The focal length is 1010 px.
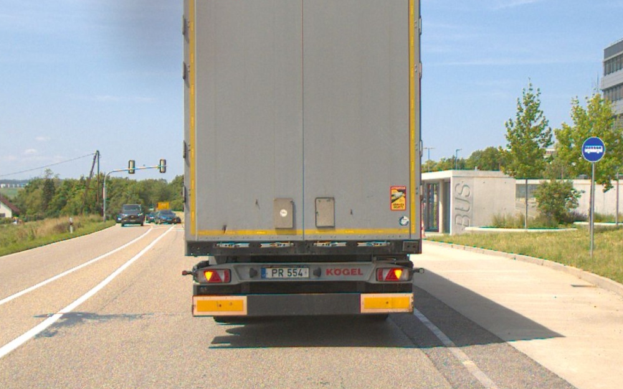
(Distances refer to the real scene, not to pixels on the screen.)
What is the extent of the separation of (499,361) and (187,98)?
3.97m

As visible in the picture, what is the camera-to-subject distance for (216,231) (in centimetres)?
1047

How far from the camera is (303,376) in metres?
9.11

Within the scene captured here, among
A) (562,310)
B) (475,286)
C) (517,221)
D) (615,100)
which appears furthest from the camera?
(517,221)

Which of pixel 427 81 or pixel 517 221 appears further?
pixel 517 221

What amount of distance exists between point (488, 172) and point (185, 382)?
4225cm

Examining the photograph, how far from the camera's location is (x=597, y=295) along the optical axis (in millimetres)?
17238

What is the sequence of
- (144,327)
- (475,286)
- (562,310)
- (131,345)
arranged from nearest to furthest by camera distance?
(131,345)
(144,327)
(562,310)
(475,286)

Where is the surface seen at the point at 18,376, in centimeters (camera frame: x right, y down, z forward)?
(-262, 155, 905)

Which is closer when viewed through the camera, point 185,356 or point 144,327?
point 185,356

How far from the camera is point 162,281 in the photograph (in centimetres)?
2078

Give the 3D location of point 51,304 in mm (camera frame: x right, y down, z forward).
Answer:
(-4137, 1679, 16111)

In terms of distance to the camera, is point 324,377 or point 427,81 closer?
point 324,377

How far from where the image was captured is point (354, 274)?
10709 mm

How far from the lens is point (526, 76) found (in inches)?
1712

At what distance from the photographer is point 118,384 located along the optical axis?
865cm

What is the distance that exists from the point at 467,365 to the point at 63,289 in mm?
10923

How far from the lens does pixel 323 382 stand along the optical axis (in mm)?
8692

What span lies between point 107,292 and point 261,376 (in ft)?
30.5

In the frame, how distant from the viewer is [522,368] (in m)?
9.48

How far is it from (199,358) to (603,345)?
442cm

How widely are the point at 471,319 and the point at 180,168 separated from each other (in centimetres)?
503

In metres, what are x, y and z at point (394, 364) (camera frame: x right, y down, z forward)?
(0.81, 1.59, 9.81)
